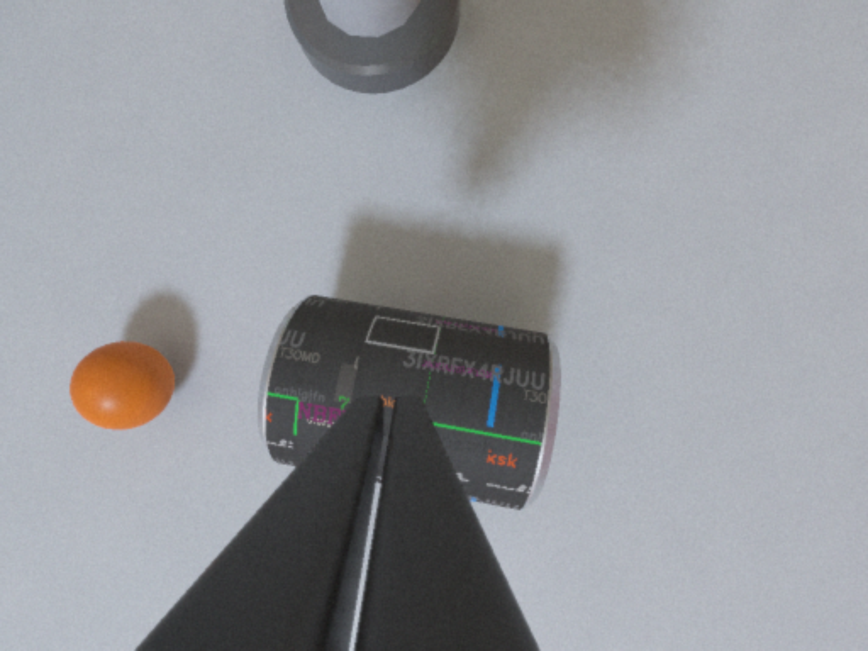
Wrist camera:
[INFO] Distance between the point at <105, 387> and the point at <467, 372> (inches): 6.4
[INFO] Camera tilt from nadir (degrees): 5
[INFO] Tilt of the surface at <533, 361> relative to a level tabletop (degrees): 40
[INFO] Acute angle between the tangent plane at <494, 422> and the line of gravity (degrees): 90
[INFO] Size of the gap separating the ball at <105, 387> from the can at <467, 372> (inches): 2.6
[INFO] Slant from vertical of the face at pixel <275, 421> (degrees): 68
